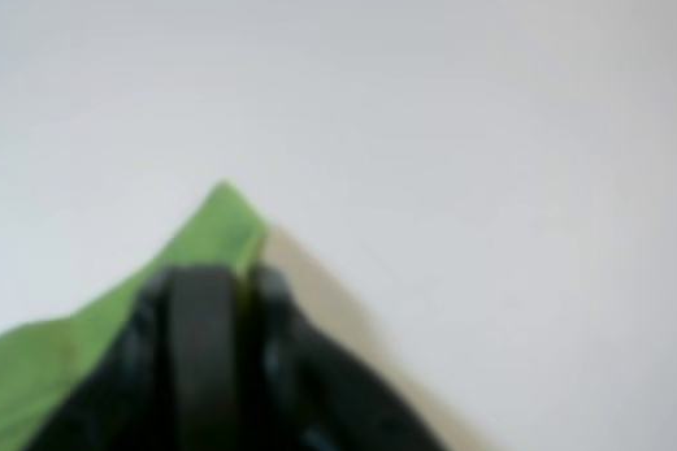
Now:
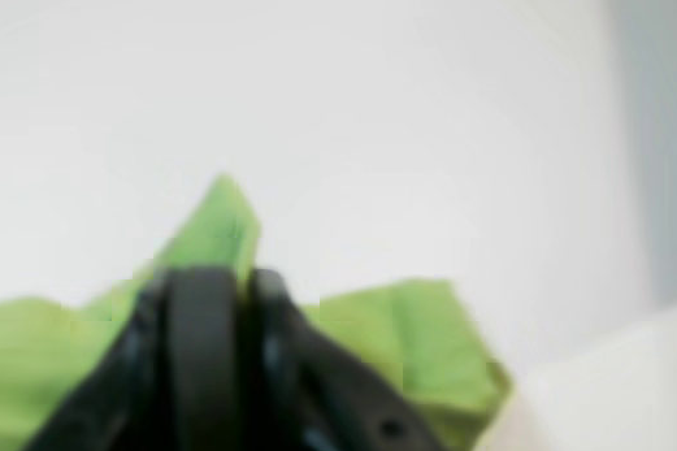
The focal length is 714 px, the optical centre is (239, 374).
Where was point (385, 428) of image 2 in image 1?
on the gripper
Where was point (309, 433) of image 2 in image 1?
on the gripper
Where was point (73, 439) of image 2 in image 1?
on the gripper
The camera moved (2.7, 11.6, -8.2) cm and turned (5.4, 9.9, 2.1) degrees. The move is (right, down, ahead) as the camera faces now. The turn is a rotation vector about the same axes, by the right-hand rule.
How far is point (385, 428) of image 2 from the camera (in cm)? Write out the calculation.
Same point in image 1: it moves with the camera, so can't triangulate
Estimated depth ≈ 8.4 cm
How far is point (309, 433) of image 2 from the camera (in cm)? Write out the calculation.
Same point in image 1: it moves with the camera, so can't triangulate
Estimated depth ≈ 8.8 cm
